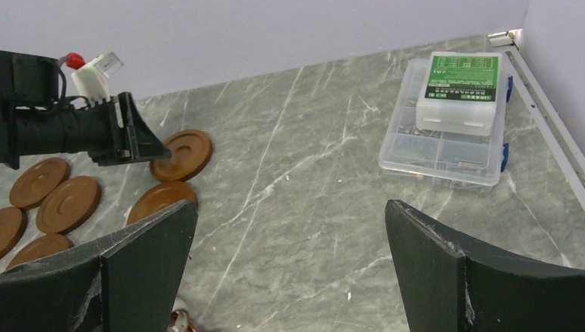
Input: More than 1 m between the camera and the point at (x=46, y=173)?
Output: no
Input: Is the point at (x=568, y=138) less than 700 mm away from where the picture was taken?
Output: yes
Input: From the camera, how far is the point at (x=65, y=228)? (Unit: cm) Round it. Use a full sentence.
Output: The estimated depth of the point at (x=65, y=228) from the camera is 53 cm.
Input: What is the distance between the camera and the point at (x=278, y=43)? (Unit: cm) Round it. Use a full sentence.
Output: The range from the camera to the point at (x=278, y=43) is 60 cm.
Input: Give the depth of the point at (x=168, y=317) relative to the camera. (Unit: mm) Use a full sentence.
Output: The distance from the camera to the point at (x=168, y=317) is 121 mm.
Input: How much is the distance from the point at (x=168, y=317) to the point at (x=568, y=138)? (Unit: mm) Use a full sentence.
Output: The estimated distance from the point at (x=568, y=138) to the point at (x=168, y=317) is 500 mm.
